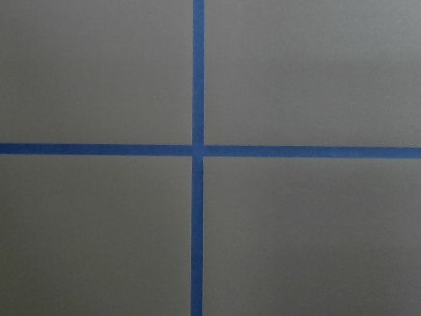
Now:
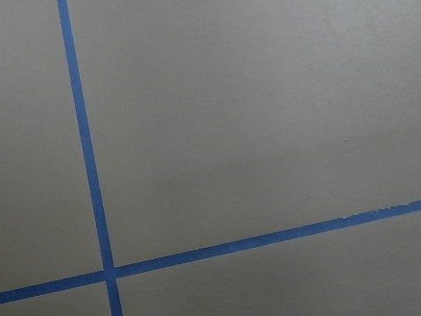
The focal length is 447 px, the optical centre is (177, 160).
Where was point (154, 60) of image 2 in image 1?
out of view
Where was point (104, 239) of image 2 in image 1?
[198, 114]
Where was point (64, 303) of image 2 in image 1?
[146, 169]
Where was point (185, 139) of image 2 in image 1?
[309, 24]
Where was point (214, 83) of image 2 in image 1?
out of view
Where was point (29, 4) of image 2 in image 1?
out of view
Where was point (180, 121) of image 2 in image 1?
[307, 2]
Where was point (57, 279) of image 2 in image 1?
[143, 143]
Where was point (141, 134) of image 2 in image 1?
[261, 9]
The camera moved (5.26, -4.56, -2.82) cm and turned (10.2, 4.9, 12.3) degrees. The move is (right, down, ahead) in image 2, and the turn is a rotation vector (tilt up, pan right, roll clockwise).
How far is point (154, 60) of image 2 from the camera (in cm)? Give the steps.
In image 1: out of view, so can't triangulate
Depth by eye ≈ 46.6 cm
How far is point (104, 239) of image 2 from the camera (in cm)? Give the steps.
In image 1: (198, 114)
Lens distortion: small
Without the rotation = (198, 114) rotated by (-10.2, -4.9, -12.3) degrees = (158, 194)
Disparity in x = 158 - 104 = 54 px
Pixels from centre = 158 - 177 = -19 px
Depth = (focal length · move right - pixels from centre · move ahead) / disparity = (447 · 5.26 - (-19) · (-2.82)) / 54 = (2351.22 - 53.58) / 54 = 2297.64 / 54 = 42.5 cm
